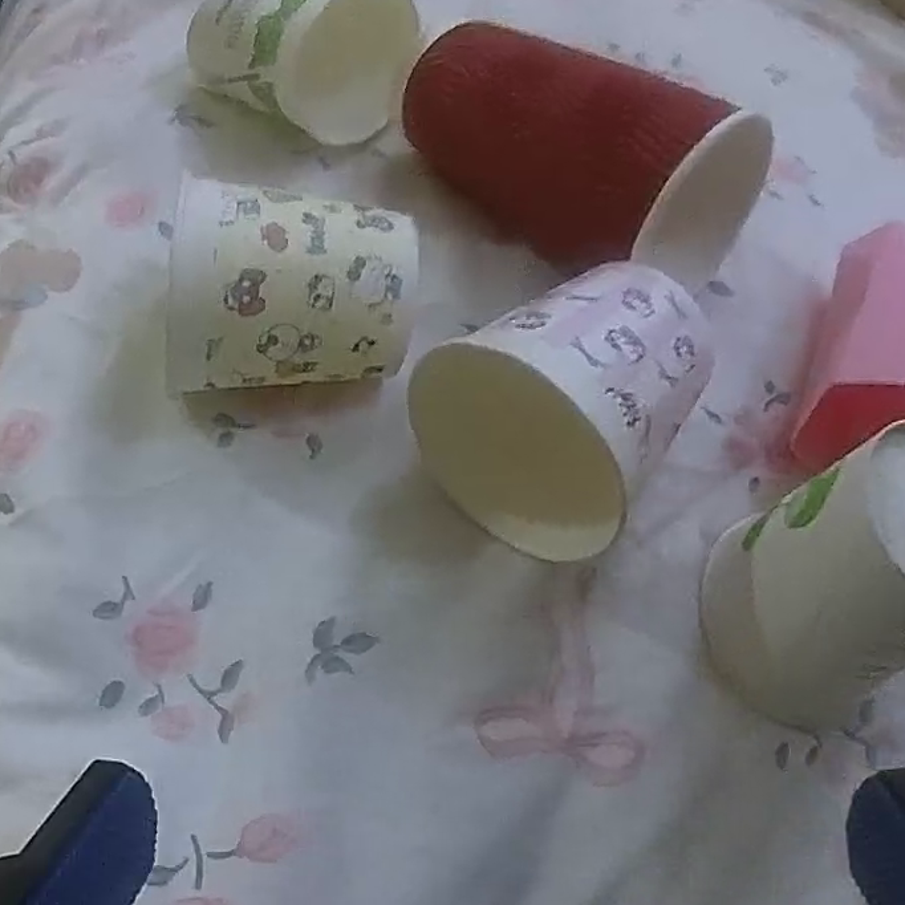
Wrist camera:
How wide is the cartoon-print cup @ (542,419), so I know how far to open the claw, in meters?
0.059 m
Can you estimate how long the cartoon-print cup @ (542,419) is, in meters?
0.089 m
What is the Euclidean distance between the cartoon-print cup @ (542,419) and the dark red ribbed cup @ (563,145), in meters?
0.105 m
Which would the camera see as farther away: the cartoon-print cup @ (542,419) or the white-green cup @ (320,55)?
the white-green cup
